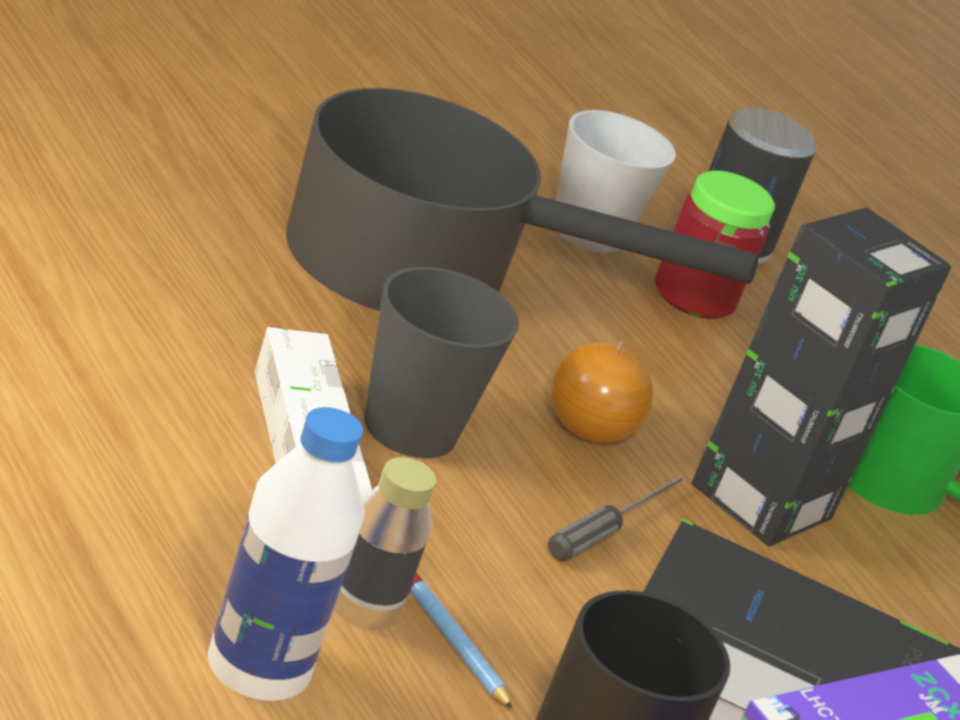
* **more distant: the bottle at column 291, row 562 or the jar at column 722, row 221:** The jar.
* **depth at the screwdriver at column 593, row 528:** 135 cm.
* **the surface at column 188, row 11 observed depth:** 184 cm.
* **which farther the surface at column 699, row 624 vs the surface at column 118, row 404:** The surface at column 118, row 404.
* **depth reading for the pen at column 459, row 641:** 123 cm.
